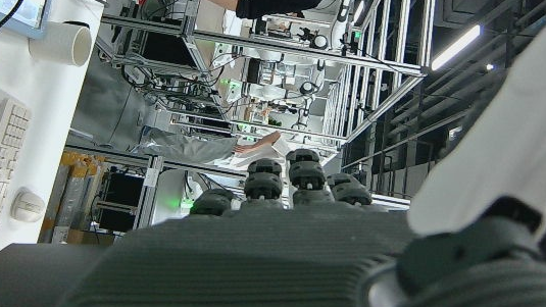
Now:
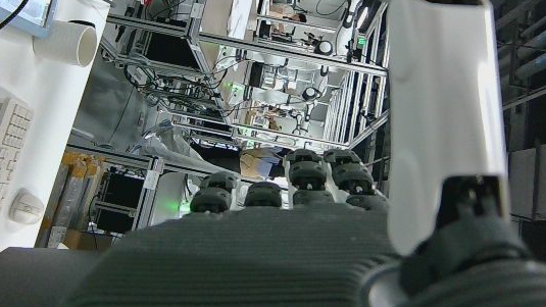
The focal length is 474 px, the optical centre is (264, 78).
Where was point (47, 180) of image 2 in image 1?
[47, 178]
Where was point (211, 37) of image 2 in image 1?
[207, 34]
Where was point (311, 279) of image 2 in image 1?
on the gripper
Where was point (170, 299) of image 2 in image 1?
on the gripper
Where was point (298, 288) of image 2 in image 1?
on the gripper
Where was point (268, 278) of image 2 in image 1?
on the gripper
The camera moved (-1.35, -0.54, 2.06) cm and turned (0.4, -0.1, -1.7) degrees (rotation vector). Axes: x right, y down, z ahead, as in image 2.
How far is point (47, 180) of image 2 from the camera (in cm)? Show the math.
In image 1: (47, 178)
Lens distortion: small
Without the rotation = (47, 178) rotated by (-0.4, 0.1, 1.7) degrees = (45, 175)
Parallax in y = 175 - 180 = -5 px, too small to triangulate
Depth by eye ≈ 108.4 cm
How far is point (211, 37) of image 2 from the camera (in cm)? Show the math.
In image 1: (207, 34)
Lens distortion: small
Without the rotation = (207, 34) rotated by (-0.4, 0.1, 1.7) degrees = (209, 36)
Parallax in x = 209 - 211 = -2 px, too small to triangulate
Depth by eye ≈ 235.6 cm
